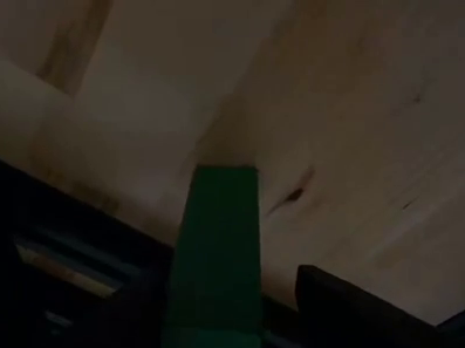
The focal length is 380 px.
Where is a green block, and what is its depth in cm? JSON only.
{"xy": [212, 316], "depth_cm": 8.9}
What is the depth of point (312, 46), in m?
0.116
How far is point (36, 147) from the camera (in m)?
0.149
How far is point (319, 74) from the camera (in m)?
0.120
